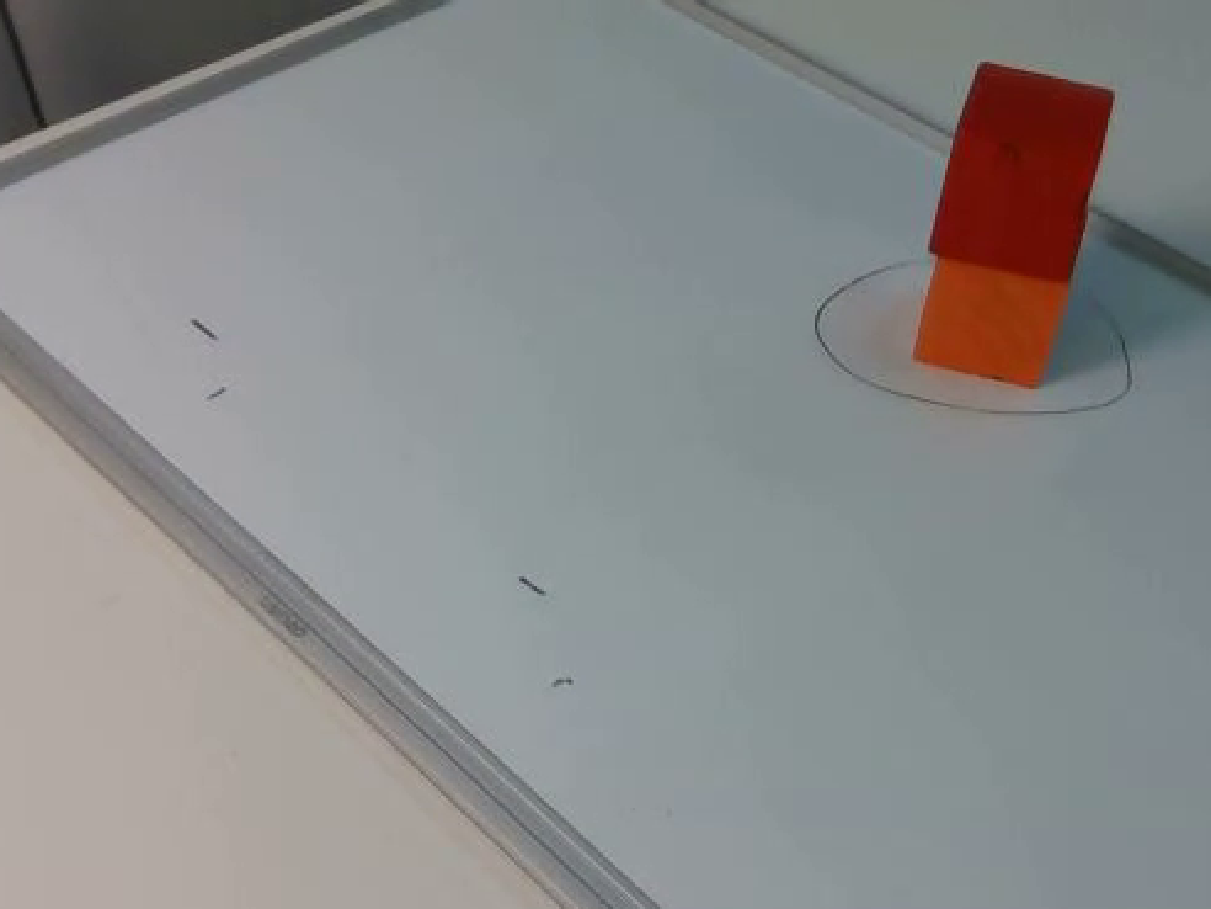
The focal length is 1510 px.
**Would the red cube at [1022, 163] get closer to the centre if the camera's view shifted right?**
yes

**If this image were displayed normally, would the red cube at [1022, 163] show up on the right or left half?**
right

